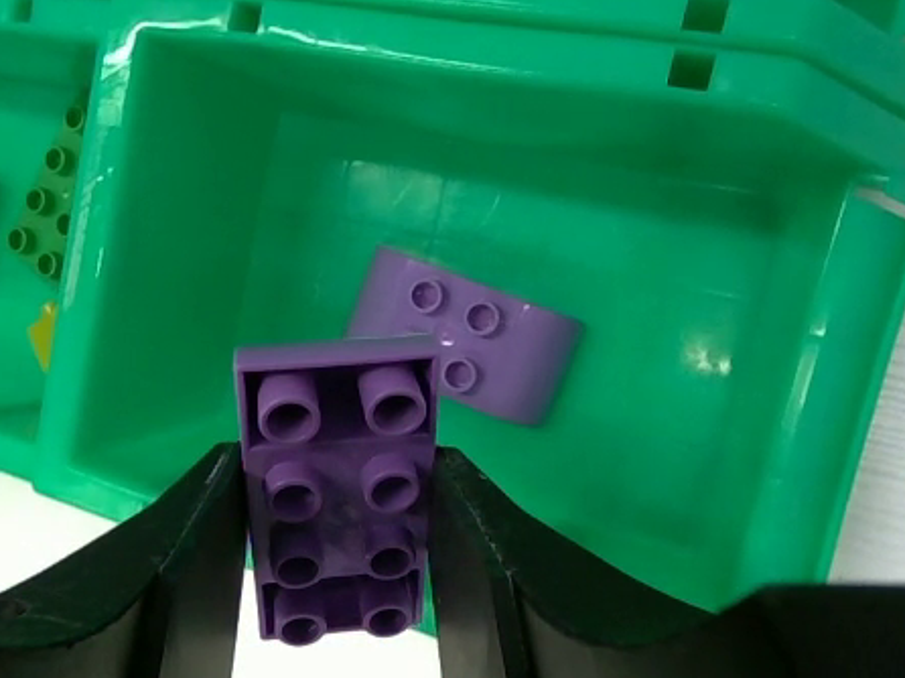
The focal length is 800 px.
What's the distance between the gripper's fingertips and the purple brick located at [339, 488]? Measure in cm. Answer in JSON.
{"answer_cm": 1.9}
